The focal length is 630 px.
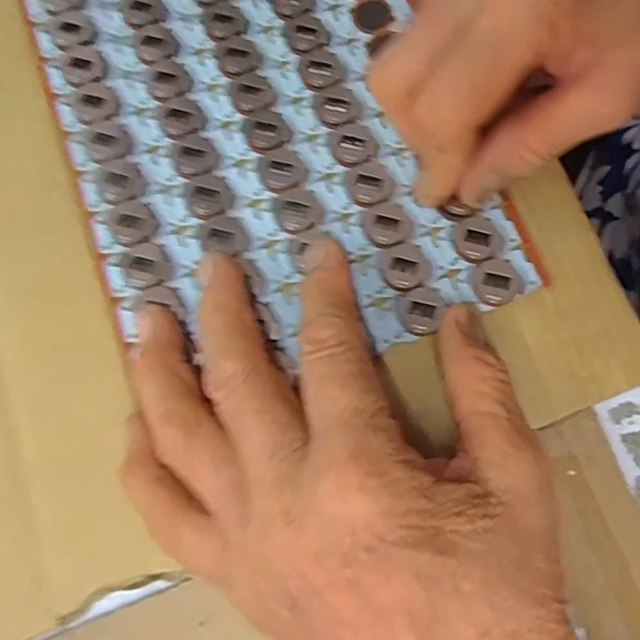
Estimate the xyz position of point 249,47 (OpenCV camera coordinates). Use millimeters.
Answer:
(-29, -113, 256)

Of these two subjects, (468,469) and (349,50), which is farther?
(349,50)

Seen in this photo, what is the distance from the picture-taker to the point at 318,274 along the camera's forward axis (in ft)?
0.713

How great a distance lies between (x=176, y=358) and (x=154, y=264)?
43mm

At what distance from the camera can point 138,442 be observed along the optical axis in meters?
0.226

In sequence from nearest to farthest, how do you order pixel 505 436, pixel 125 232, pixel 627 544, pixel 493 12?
pixel 493 12 < pixel 505 436 < pixel 627 544 < pixel 125 232

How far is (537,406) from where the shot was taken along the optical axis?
0.751 ft

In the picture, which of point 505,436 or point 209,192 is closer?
point 505,436

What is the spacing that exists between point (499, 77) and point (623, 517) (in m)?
0.157

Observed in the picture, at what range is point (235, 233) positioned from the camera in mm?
244

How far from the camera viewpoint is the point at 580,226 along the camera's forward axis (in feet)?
0.771

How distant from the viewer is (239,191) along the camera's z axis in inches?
9.81

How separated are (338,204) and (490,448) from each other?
0.109 metres

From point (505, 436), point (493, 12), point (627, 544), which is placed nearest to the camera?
point (493, 12)

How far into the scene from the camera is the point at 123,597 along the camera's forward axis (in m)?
0.233

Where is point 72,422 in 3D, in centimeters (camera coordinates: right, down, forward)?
(-8.7, 3.5, 24.4)

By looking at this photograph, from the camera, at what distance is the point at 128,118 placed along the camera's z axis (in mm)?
257

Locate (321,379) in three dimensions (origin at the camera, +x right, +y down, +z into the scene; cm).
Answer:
(0.1, 1.7, 19.0)

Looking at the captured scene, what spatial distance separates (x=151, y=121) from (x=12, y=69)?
0.205 feet

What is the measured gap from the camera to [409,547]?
168mm

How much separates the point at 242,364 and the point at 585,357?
125 millimetres

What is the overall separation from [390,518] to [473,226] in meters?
0.116

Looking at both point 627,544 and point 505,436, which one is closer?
point 505,436
